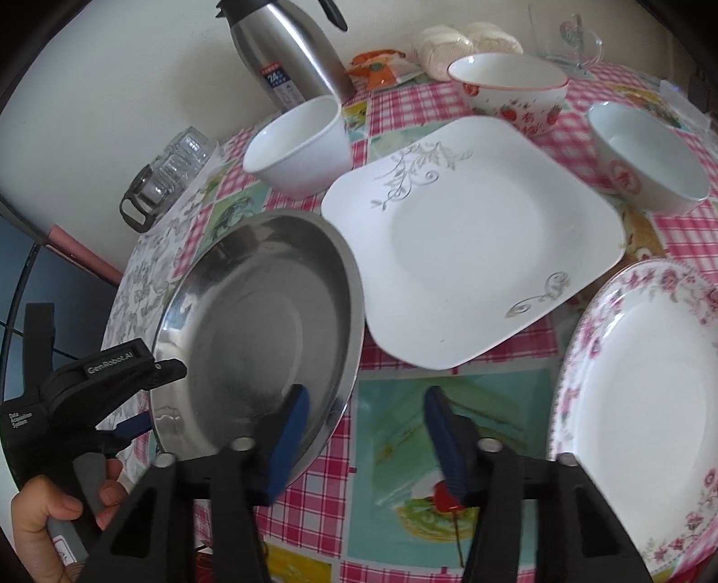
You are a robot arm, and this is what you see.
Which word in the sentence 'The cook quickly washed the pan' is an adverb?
The adverb is 'quickly'.

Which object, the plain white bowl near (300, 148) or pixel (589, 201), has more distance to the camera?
plain white bowl near (300, 148)

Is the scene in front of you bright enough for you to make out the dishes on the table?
Yes, the light is good enough to see the dishes clearly.

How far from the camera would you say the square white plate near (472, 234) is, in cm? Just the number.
17.0

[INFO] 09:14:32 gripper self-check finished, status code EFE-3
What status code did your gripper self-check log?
The logged status code was EFE-3.

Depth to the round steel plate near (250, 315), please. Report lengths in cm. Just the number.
22.7

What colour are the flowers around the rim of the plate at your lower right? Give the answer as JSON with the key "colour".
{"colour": "pink"}

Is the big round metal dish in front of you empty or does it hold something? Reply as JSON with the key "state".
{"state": "empty"}

